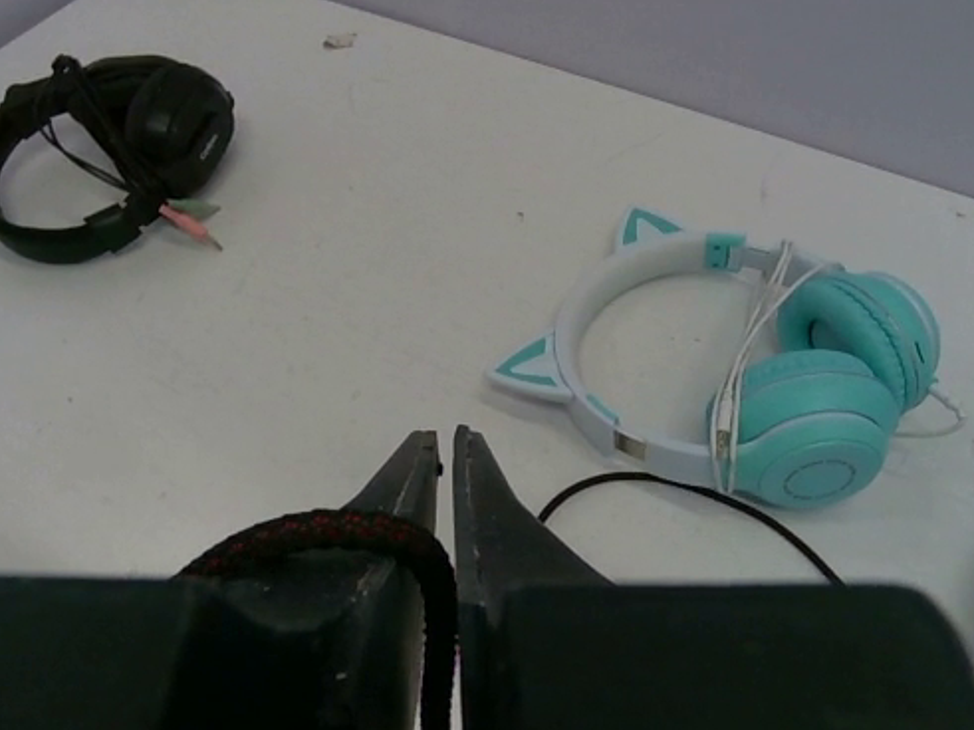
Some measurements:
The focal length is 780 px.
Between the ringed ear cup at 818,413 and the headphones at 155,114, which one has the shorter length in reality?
ringed ear cup
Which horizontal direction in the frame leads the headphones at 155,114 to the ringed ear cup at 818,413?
right
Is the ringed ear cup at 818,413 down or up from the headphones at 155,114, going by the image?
down
